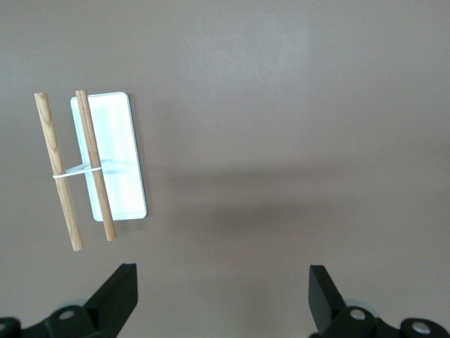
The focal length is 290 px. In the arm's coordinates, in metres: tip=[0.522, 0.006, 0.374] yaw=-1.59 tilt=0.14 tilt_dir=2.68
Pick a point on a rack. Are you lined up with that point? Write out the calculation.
Rack: pixel (98, 165)
Going straight down, the gripper lands at: (250, 149)
Error right in the image ≈ -0.230 m
Error up in the image ≈ -0.004 m
Image right, in the arm's axes = (cos(yaw), sin(yaw)) = (cos(-1.59), sin(-1.59)) = (-0.019, -1.000)
Image up, in the arm's axes = (-sin(yaw), cos(yaw)) = (1.000, -0.019)
Move = error right × image right + error up × image up = -0.230 × (-0.019, -1.000) + (-0.004) × (1.000, -0.019) = (0.000, 0.230) m
Target = tip + move = (0.522, 0.006) + (0.000, 0.230) = (0.522, 0.236) m
Length of the move = √(0.000² + 0.230²) = 0.230 m
Lined up (within 0.02 m)? 0.230 ≥ 0.02, so no
